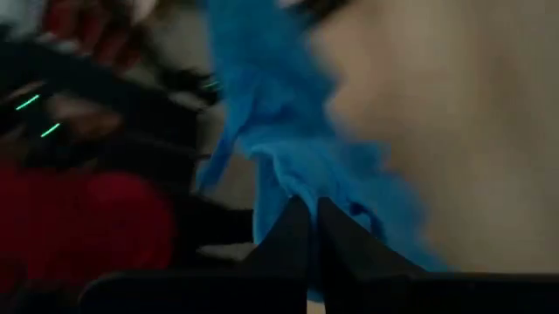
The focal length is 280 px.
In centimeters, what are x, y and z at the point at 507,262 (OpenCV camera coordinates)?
(19.6, 9.0, 24.2)

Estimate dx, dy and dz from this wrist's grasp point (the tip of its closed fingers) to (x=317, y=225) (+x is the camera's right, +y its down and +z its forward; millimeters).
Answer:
(1, 2, -22)

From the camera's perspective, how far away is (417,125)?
0.330 m

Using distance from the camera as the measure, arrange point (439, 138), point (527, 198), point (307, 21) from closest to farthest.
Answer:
point (527, 198) < point (439, 138) < point (307, 21)

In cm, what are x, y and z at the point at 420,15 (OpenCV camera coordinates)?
(18.2, -18.5, 36.3)

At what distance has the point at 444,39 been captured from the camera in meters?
0.332

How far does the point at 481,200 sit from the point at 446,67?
0.155 meters

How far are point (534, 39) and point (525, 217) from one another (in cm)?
17.0

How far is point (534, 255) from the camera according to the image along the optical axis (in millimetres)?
231

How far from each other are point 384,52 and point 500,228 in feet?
0.836

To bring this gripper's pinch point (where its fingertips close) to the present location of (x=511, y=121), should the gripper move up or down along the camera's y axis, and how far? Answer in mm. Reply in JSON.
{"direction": "up", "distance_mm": 53}

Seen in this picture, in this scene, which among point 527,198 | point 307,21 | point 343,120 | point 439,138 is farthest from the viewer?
point 307,21

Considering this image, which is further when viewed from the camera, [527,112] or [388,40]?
[388,40]

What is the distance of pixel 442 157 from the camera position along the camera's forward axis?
0.986 ft

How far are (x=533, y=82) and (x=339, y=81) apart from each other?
23.1 centimetres

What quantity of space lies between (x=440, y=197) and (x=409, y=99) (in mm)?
125

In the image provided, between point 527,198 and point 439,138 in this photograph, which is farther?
point 439,138

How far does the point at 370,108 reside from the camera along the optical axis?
38.1 cm

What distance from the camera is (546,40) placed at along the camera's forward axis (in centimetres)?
26.2

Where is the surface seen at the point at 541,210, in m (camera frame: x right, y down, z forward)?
(0.219, 0.044, 0.235)

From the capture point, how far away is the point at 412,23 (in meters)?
0.369

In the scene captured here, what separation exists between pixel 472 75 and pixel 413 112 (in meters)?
0.068

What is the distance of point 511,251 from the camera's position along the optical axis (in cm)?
24.2

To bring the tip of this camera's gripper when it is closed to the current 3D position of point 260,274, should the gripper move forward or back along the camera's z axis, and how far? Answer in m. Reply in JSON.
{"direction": "back", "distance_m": 0.074}

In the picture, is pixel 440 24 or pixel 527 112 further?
pixel 440 24

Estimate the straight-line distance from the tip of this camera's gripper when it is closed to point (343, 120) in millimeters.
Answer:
319

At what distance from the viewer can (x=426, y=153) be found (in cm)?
31.3
